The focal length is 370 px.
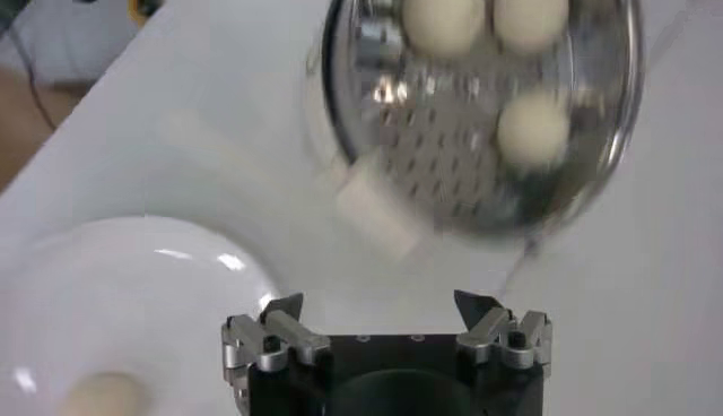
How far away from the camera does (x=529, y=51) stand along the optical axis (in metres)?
0.37

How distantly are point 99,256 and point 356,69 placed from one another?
33.4cm

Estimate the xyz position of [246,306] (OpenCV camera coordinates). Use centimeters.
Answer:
(-14.5, 11.3, 45.9)

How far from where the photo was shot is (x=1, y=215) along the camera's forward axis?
37.2 cm

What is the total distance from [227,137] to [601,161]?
399 millimetres

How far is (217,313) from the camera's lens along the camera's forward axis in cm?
45.0

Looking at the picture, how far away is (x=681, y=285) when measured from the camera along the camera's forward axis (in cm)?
67.0

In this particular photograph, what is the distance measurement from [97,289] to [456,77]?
440 mm

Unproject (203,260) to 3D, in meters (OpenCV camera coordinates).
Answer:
(-0.188, 0.053, 0.436)

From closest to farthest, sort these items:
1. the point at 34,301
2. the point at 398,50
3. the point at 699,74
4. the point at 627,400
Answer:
the point at 398,50
the point at 34,301
the point at 627,400
the point at 699,74

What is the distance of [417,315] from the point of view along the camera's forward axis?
55.4cm

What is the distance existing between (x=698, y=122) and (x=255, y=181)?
693mm

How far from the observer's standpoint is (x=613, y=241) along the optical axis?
2.014 feet

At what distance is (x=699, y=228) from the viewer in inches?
25.47

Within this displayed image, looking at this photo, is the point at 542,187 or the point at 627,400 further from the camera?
the point at 627,400

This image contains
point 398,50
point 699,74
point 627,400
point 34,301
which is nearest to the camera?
point 398,50

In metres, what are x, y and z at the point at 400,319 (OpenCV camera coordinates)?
(0.053, 0.153, 0.545)

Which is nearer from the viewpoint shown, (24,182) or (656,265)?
(24,182)

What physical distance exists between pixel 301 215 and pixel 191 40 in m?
0.23

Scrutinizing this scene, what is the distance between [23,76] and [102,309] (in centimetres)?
72.8

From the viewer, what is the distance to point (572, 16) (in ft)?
1.20

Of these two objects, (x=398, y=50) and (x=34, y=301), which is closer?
(x=398, y=50)

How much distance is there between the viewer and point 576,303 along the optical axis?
0.61m
